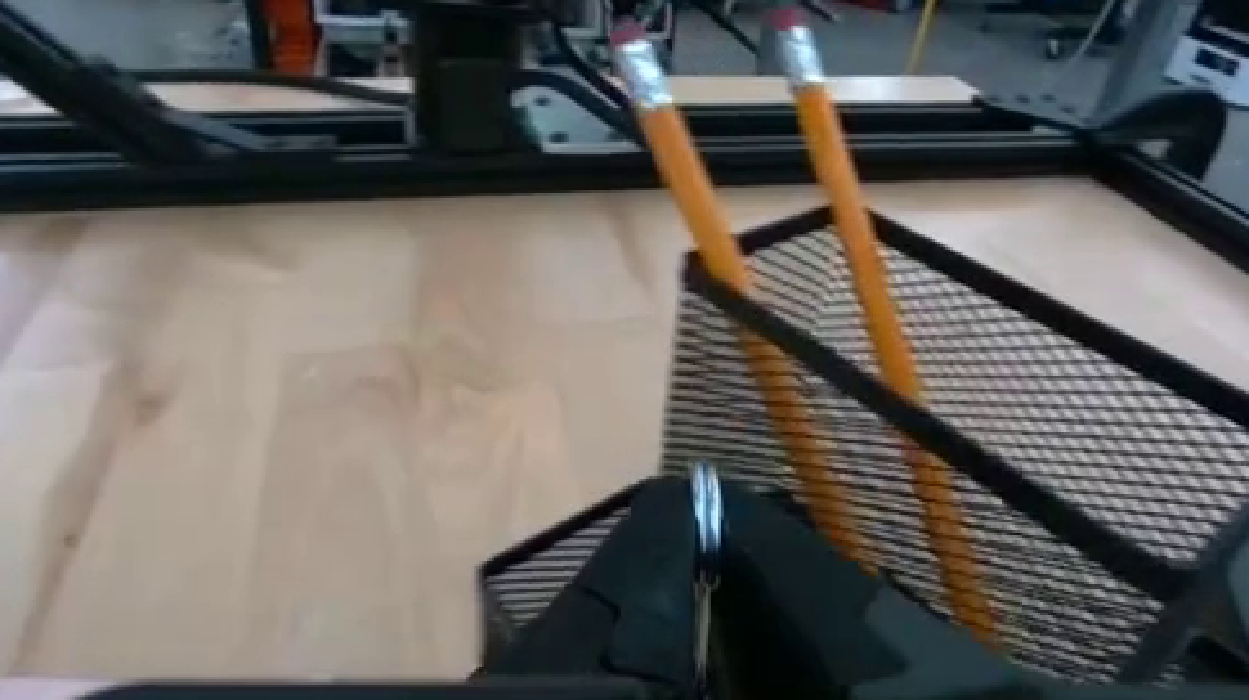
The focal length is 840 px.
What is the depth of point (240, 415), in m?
0.272
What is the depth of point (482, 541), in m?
0.237
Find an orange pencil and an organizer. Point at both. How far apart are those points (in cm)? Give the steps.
Orange pencil: pixel (938, 492), depth ≈ 13.9 cm
Organizer: pixel (1121, 459), depth ≈ 15.7 cm
Gap across the image ≈ 4.2 cm
Depth gap = 15.7 − 13.9 = 1.8 cm
Distance = √(gap across the image² + depth gap²) = √(4.2² + 1.8²) = 4.6 cm
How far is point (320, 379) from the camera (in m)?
0.291
